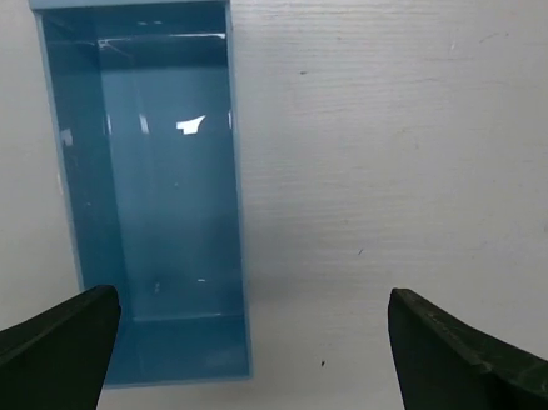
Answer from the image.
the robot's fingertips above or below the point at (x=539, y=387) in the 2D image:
Above
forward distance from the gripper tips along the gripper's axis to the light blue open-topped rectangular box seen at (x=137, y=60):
152 millimeters
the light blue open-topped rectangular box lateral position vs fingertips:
Left: 64 millimeters
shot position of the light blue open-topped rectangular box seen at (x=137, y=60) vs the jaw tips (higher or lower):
Higher
